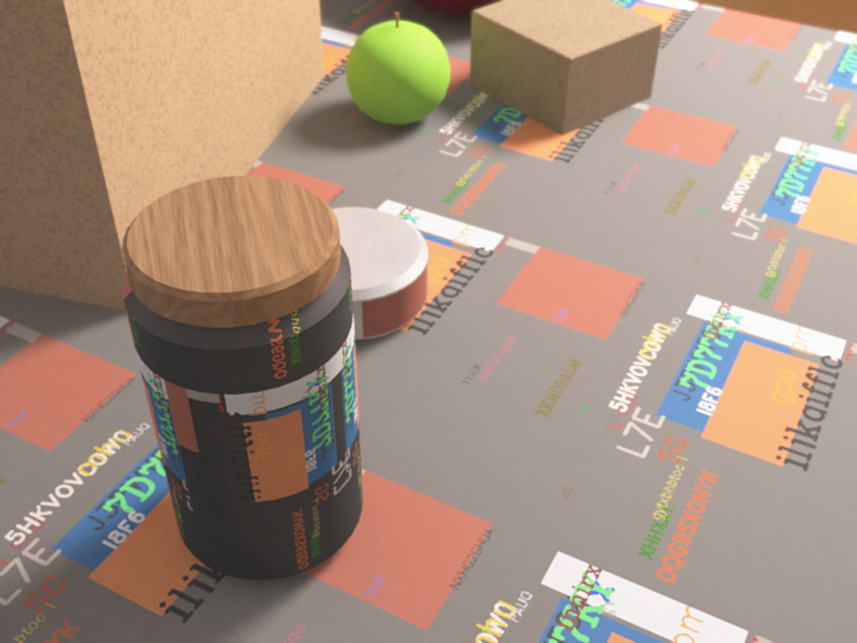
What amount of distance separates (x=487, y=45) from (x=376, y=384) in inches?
12.90

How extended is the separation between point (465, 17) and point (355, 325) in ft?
1.425

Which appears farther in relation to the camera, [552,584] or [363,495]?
[363,495]

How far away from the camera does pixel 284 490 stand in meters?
0.388

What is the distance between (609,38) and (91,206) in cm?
37.4

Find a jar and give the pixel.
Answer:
(249, 371)

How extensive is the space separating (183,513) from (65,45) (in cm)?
22.0

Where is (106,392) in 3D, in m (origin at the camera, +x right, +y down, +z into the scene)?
(-0.163, 0.036, 0.513)

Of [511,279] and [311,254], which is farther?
[511,279]

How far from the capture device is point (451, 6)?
83.4 cm

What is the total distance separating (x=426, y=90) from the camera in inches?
27.15

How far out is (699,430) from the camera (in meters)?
0.496

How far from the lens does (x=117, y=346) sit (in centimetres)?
54.0

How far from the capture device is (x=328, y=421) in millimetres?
381

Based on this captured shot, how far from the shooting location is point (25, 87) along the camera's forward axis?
19.05 inches

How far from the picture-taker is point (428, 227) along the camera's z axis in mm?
628

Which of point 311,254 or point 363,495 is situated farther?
point 363,495

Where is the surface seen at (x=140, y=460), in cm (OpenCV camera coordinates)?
(-13.6, 6.6, 47.8)
